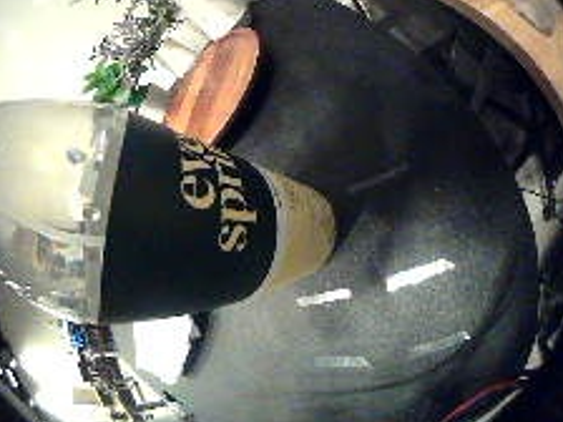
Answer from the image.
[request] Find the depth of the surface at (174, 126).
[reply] 28.7 centimeters
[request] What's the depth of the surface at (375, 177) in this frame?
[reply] 14.2 centimeters
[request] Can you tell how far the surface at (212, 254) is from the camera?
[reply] 5.4 centimeters
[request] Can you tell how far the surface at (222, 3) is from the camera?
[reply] 18.6 centimeters
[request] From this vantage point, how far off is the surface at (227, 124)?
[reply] 19.5 centimeters
